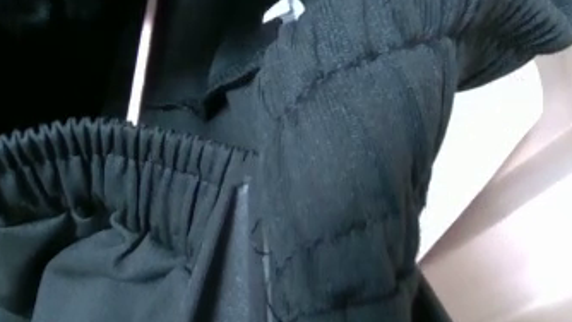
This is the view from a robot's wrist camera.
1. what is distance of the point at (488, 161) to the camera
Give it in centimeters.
69.2 centimeters.
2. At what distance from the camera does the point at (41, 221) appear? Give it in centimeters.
16.2 centimeters.
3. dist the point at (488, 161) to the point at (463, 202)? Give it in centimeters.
7.2 centimeters.
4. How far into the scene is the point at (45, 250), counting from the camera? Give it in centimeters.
16.5 centimeters.
